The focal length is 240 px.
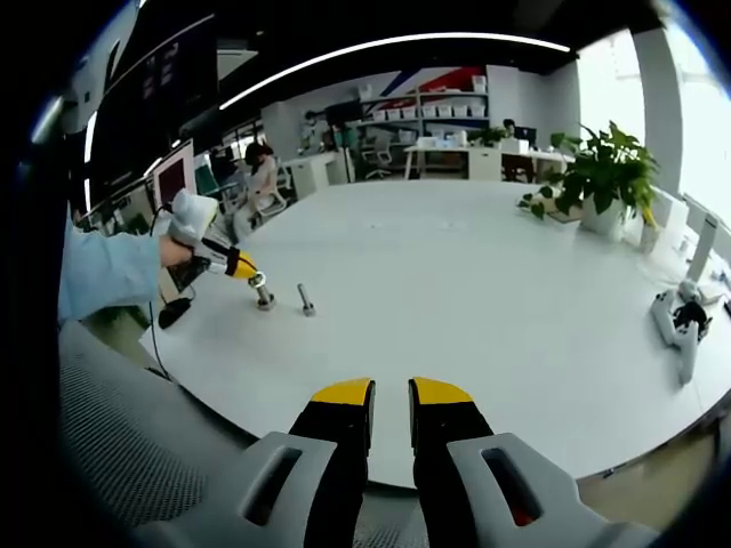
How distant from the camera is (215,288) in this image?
0.514m

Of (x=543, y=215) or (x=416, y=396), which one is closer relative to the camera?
(x=416, y=396)

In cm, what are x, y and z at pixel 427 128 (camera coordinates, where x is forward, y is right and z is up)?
(469.1, 98.8, 322.3)

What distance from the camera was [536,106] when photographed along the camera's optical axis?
3.569m

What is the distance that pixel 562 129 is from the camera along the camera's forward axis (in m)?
3.356

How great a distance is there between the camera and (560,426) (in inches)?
6.90

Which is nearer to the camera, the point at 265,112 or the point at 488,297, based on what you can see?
the point at 488,297

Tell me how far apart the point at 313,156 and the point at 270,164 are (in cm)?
184.0

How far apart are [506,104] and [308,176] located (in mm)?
4452

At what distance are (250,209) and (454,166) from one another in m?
3.931

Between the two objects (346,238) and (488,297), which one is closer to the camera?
(488,297)

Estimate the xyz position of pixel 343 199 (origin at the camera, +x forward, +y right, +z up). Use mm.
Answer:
(1001, -176, 311)

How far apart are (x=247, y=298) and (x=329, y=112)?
4349 millimetres

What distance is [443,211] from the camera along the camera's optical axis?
2.417ft

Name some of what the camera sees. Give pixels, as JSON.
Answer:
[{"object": "black cable", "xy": [153, 328]}]

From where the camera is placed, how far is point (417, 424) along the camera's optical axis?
72 millimetres

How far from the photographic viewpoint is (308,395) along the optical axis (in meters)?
0.267

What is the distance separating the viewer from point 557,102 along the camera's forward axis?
9.853 ft
